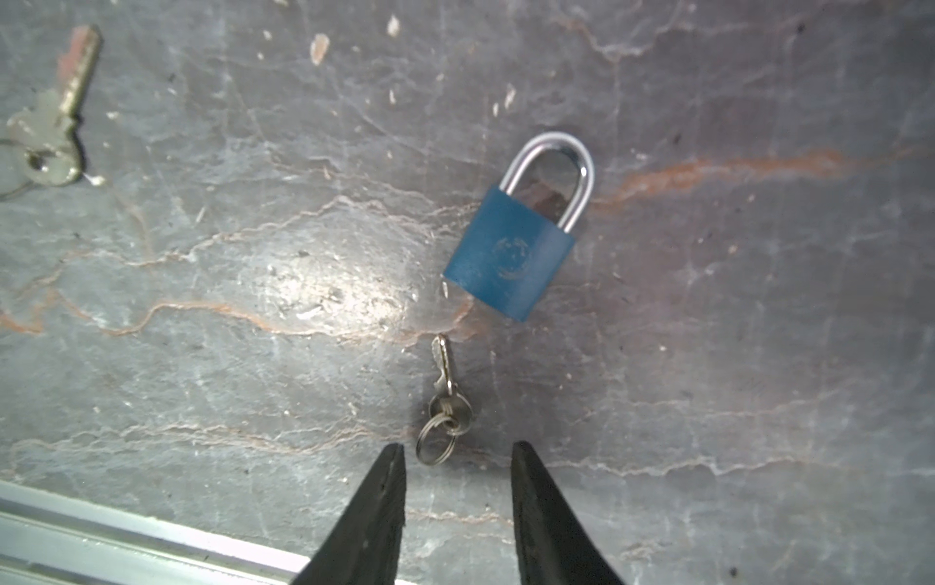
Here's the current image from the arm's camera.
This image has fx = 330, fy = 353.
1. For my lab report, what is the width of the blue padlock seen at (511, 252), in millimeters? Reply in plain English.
The breadth of the blue padlock seen at (511, 252) is about 24mm.
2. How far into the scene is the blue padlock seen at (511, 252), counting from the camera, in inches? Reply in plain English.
The blue padlock seen at (511, 252) is at a depth of 3in.
